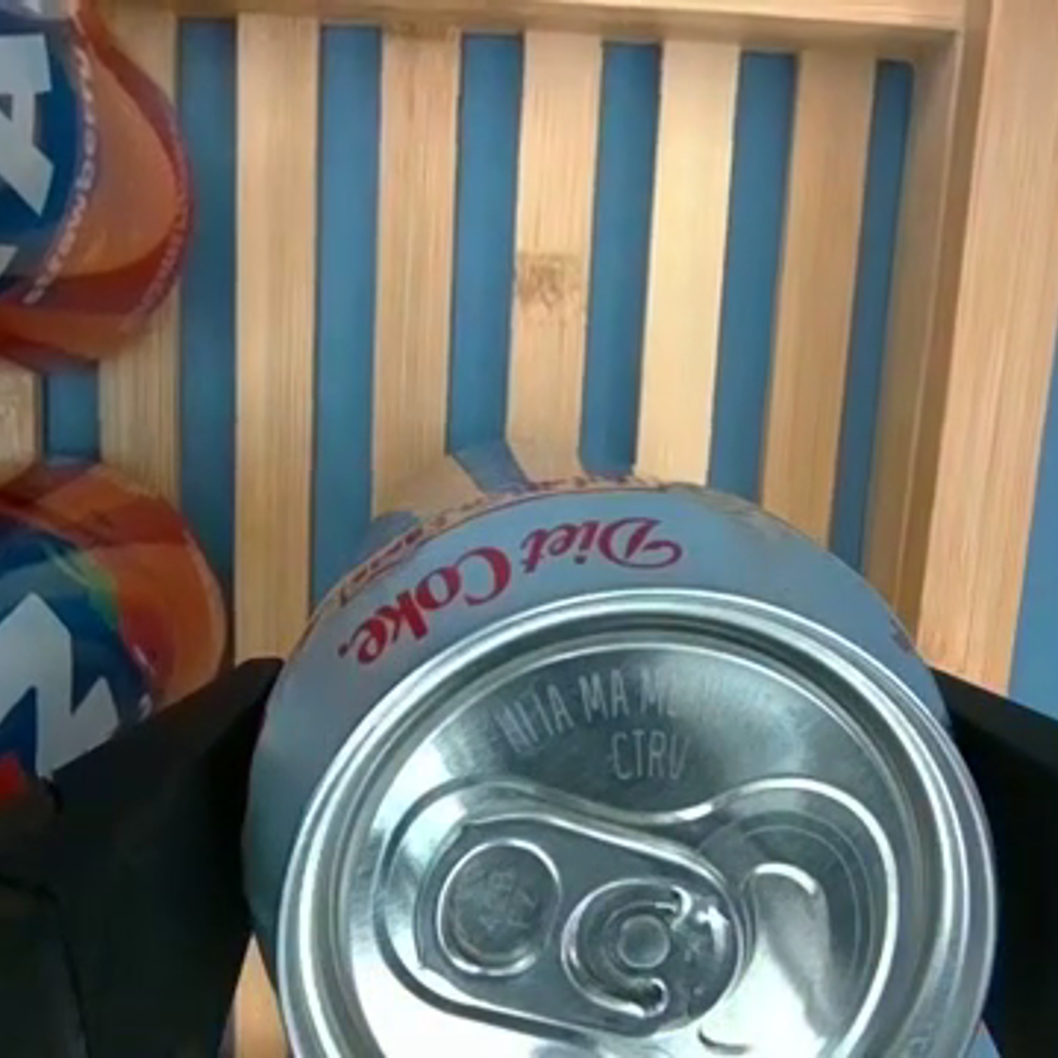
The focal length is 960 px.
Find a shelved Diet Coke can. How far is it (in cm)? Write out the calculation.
Pixel: (621, 841)
Endpoints: (257, 753), (956, 753)
Size in pixels = 956 - 257 = 699 px
Physical size ~ 5.8 cm
Distance from the camera = focal length * physical size / size in pixels = 960 * 5.8 / 699 = 8.0 cm
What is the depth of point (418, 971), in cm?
7.7
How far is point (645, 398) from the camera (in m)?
0.19
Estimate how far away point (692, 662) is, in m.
0.07
